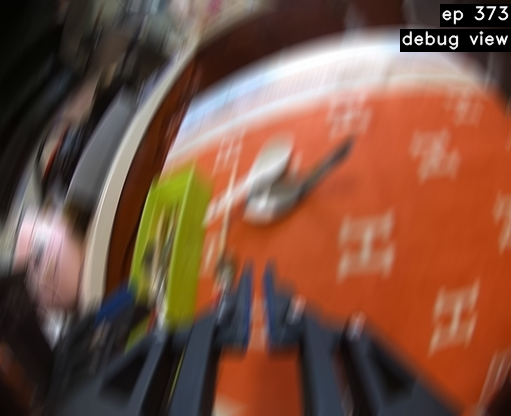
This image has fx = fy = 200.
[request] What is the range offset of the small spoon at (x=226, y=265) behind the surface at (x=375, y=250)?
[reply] Approx. 62 millimeters
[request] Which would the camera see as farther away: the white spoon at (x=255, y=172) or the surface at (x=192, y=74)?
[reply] The surface at (x=192, y=74)
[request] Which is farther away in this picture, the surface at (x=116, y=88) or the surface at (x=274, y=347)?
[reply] The surface at (x=116, y=88)
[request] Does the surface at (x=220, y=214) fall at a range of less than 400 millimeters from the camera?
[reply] Yep
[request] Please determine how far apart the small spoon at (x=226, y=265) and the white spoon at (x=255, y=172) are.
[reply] Approx. 107 millimeters
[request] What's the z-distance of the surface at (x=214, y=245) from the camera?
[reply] Approx. 231 millimeters
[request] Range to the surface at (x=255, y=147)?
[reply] Approx. 246 millimeters
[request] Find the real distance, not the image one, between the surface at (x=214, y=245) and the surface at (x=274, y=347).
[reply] Approx. 177 millimeters
